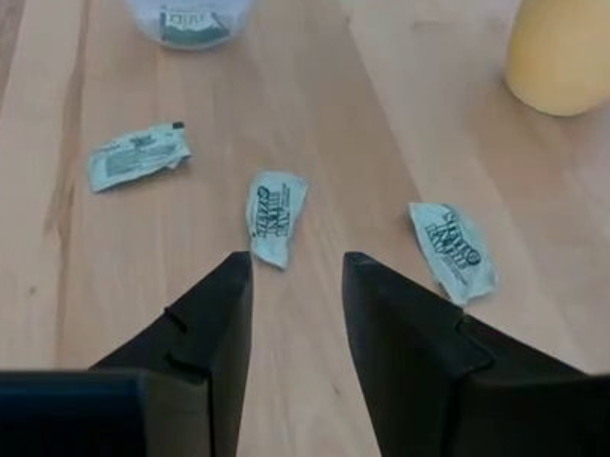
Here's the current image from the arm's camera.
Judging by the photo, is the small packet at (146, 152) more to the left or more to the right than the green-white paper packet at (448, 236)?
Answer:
Left.
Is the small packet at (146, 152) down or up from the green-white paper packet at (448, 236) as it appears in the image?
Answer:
Up.
